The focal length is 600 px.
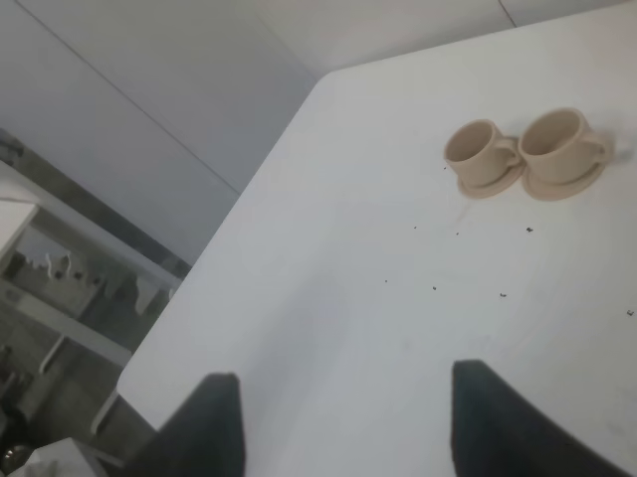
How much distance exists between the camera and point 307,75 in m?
1.110

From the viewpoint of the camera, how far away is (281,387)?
625mm

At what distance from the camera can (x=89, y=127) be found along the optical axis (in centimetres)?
193.9

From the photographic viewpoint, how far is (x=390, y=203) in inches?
27.10

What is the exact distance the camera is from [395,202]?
68.1 cm

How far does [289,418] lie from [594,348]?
293mm

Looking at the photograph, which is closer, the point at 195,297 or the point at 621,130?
the point at 621,130

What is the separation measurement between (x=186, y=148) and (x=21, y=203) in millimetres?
893

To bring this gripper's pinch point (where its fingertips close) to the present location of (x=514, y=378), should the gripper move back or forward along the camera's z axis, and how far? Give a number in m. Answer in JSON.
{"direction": "forward", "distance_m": 0.328}

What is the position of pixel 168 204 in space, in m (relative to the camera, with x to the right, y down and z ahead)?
(-0.537, -0.124, 2.146)

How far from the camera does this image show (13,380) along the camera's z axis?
3.489 metres

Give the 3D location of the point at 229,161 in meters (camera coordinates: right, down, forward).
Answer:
(-0.272, -0.232, 1.806)

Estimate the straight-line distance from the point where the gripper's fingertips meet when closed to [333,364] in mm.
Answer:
480

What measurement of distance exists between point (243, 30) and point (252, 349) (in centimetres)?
75.3

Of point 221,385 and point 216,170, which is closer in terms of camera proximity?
point 221,385

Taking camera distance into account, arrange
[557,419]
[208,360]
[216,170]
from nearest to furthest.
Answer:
[557,419] < [208,360] < [216,170]

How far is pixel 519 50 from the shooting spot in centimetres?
69.3

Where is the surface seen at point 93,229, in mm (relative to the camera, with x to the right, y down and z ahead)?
(-871, -39, 2336)

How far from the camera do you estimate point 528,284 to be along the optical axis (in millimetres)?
491

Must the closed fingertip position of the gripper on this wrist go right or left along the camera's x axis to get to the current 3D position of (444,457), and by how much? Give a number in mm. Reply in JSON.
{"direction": "right", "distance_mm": 88}

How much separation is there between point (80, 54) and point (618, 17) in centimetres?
147.7

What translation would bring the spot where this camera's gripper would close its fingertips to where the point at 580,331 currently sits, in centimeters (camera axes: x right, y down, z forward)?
(18.2, 3.6, 31.4)

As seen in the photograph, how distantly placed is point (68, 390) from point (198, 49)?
2449 millimetres

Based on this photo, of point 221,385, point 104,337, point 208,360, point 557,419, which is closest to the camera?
point 221,385

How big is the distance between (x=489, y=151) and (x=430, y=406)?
232mm

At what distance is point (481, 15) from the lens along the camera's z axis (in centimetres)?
77.2

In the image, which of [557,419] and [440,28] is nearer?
[557,419]
